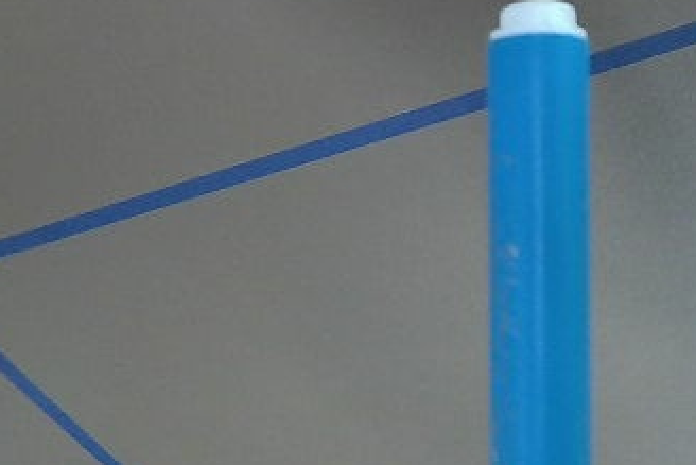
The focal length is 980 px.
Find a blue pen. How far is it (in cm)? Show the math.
Position in the image: (535, 52)
Opposite edges: (491, 315), (589, 313)
Span in pixels = sqrt((589 - 491)^2 + (315 - 313)^2) = 98 px
Physical span ≈ 1.3 cm
Depth = focal length * physical span / span in pixels = 980 * 1.3 / 98 = 13.0 cm
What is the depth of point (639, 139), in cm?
41.6
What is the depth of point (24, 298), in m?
0.480
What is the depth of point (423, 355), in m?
0.509
